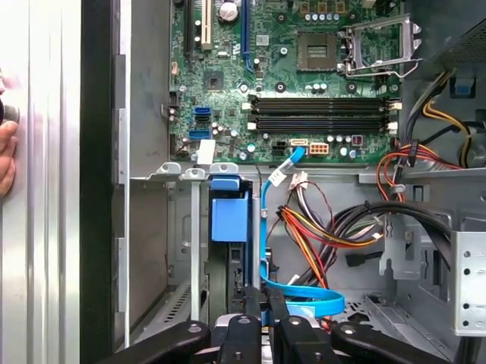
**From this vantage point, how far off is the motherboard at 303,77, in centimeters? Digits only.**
32.1

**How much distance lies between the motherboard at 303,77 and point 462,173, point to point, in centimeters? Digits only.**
18.0

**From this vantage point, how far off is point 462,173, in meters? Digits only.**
0.208

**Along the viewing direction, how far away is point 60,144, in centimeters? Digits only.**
35.2

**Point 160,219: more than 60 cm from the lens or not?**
Nope.

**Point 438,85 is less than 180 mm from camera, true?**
Nope.

